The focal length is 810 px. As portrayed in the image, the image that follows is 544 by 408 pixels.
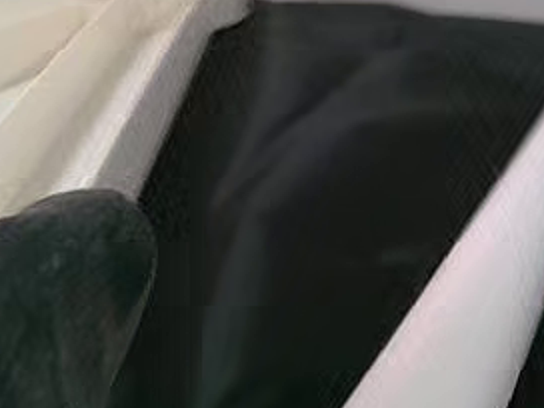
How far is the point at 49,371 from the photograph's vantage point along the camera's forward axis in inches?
2.84

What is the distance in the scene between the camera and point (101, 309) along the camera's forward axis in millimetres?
85

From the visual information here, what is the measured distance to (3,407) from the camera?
0.064 meters

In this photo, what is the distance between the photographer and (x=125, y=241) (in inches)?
3.67

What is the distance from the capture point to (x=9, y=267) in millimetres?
75
